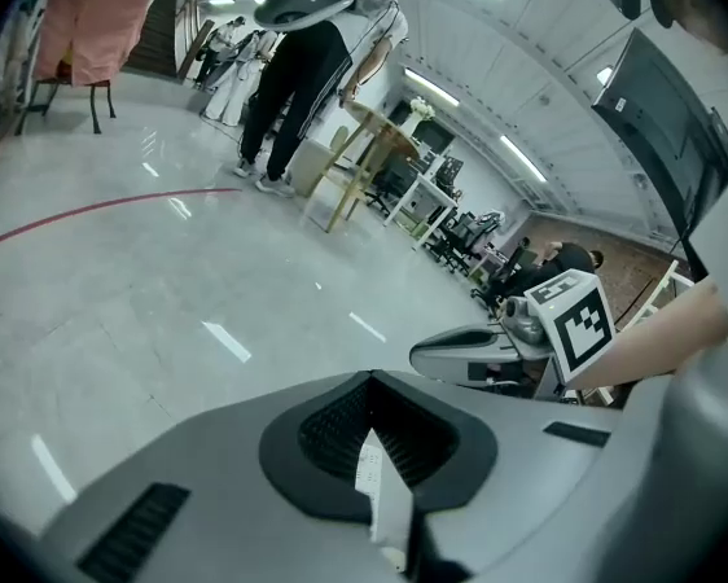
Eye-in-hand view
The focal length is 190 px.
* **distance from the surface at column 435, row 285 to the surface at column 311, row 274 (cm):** 138.9
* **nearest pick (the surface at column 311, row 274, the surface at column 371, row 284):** surface at column 311, row 274
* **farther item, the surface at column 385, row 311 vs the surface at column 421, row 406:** surface at column 385, row 311
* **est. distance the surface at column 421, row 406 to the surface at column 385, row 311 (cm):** 85.9
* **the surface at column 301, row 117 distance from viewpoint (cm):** 77.8
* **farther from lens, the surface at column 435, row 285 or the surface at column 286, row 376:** surface at column 435, row 285
